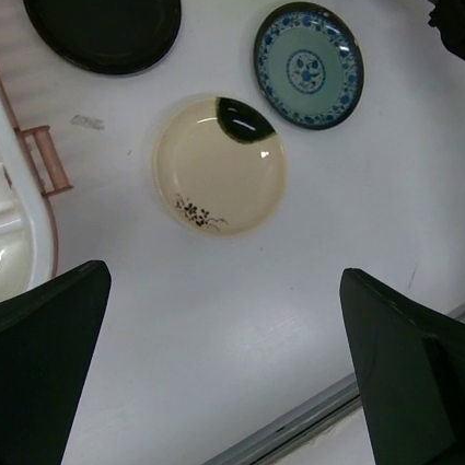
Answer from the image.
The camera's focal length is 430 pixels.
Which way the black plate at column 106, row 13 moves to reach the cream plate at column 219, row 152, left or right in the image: right.
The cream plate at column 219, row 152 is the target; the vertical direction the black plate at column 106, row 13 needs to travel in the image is down.
